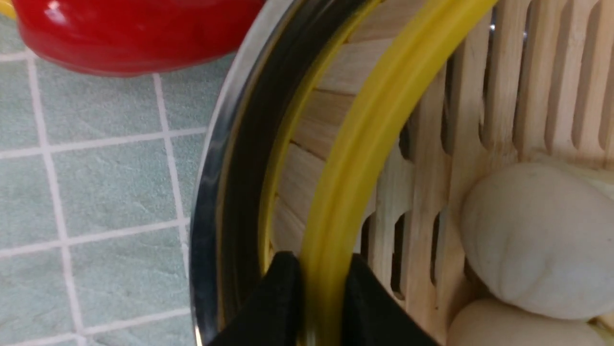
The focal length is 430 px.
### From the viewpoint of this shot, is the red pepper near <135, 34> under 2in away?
No.

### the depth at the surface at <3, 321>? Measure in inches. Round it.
Roughly 6in.

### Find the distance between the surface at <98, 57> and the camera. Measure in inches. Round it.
Roughly 5in.

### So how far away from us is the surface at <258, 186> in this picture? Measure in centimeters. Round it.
Roughly 12cm.

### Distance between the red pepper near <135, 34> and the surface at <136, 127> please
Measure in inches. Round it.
Roughly 2in.

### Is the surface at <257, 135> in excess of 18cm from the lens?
No.

